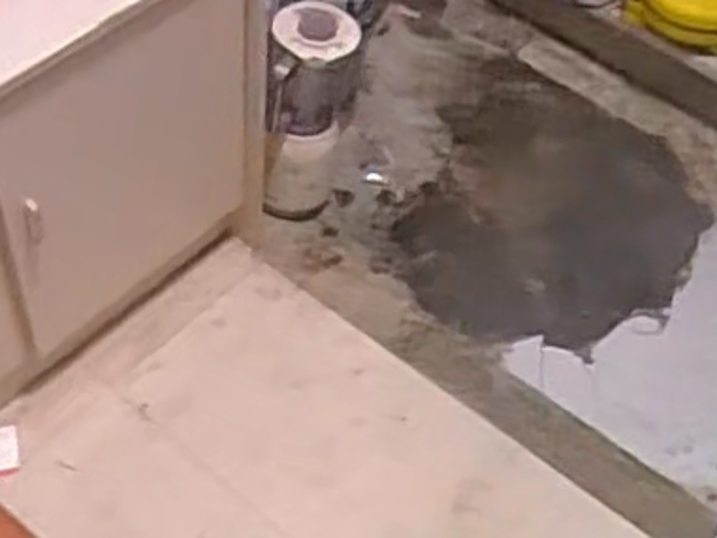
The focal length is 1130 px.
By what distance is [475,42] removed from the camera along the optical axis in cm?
209.7

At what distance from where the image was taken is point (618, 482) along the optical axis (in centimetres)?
158.9

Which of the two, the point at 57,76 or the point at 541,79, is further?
the point at 541,79

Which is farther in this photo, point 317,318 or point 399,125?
point 399,125

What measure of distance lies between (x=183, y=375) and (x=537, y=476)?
0.52 meters

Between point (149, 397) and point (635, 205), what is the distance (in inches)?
33.41

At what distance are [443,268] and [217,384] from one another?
0.41 m

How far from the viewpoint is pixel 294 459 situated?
1.55m

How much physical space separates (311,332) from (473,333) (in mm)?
246

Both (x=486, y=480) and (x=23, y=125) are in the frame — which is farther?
(x=486, y=480)

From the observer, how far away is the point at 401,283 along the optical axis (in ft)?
5.79

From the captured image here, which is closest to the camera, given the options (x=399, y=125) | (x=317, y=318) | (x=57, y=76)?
(x=57, y=76)

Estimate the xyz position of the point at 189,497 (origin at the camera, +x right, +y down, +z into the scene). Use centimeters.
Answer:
(-22.5, 30.3, 150.4)

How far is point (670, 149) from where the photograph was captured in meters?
1.95

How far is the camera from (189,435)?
158.1 centimetres

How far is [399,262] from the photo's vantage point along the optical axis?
1.79m

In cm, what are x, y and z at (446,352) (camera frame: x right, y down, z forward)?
(13.1, 12.4, 169.0)

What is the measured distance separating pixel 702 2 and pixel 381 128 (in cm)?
56.9

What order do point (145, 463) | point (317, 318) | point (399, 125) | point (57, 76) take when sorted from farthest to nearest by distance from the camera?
point (399, 125) > point (317, 318) > point (145, 463) > point (57, 76)

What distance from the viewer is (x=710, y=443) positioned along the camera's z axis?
5.305 ft

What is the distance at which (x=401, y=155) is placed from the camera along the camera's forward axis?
194.0 cm

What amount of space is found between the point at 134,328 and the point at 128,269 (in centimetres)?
14.6

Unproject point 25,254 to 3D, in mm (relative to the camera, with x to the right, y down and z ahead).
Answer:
(-403, -17, 1355)
